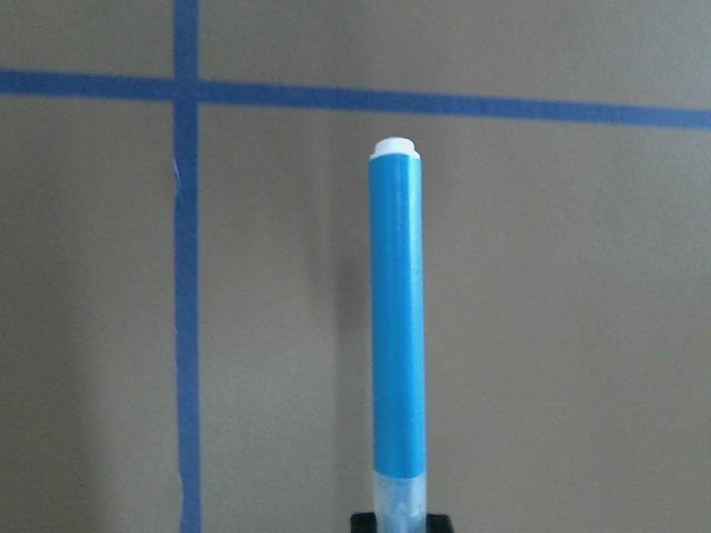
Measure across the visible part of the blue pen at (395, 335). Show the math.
Real size ≈ 1.4 cm
Edge pixels: (372, 335), (422, 335)
Size in pixels = 422 − 372 = 50 px
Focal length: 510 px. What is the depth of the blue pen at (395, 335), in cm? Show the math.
Distance = focal length × real size / size in pixels = 510 × 1.4 / 50 = 14.3 cm
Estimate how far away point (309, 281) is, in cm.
24.3
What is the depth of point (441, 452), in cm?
27.4
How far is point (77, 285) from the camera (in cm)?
22.1
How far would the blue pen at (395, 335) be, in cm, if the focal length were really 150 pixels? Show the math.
Distance = focal length × real size / size in pixels = 150 × 1.4 / 50 = 4.2 cm
